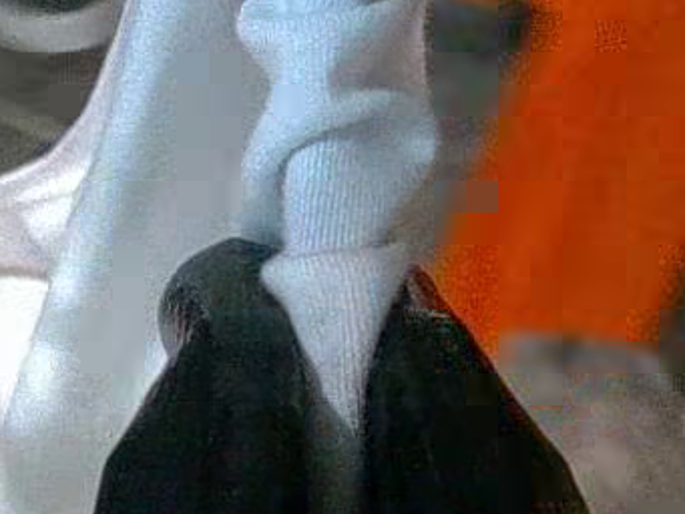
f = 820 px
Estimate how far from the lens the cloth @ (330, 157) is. 77 millimeters
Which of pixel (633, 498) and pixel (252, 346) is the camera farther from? Pixel (633, 498)
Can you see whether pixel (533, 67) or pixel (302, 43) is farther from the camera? Pixel (533, 67)
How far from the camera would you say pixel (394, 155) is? 80 millimeters
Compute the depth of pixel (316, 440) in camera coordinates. 67 millimeters
